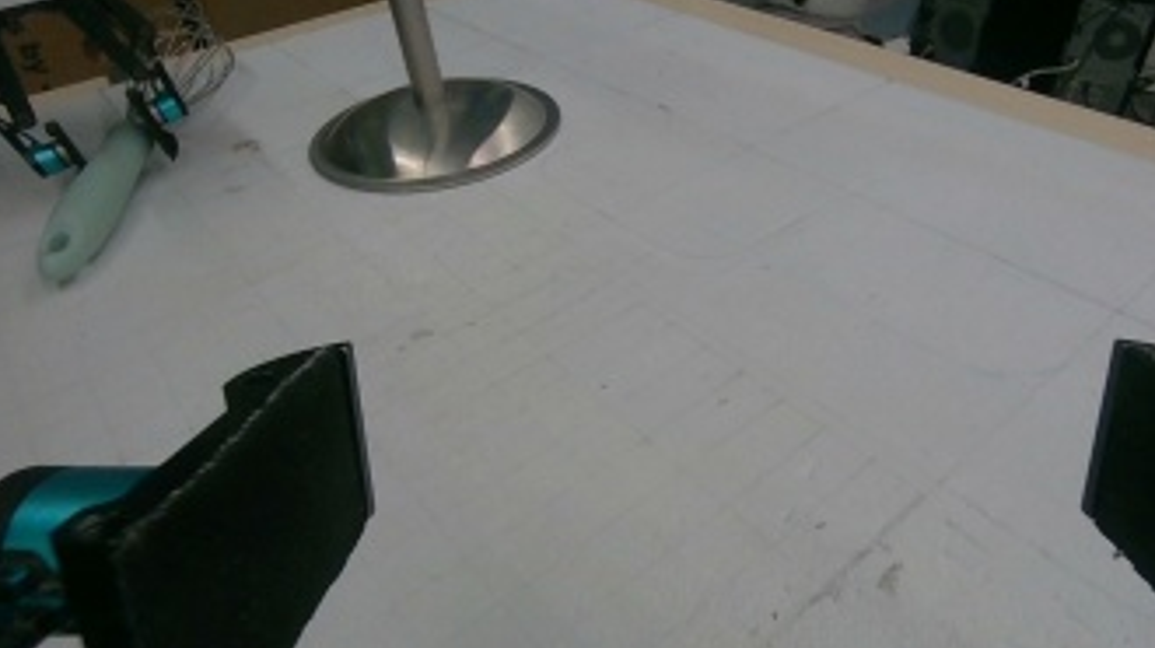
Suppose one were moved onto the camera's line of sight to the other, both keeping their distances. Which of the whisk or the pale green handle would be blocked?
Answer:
The whisk
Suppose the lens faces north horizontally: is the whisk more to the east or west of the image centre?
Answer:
West
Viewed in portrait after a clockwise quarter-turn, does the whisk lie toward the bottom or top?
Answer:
Top
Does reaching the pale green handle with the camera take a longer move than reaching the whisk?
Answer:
No
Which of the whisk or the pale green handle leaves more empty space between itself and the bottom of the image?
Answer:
The whisk
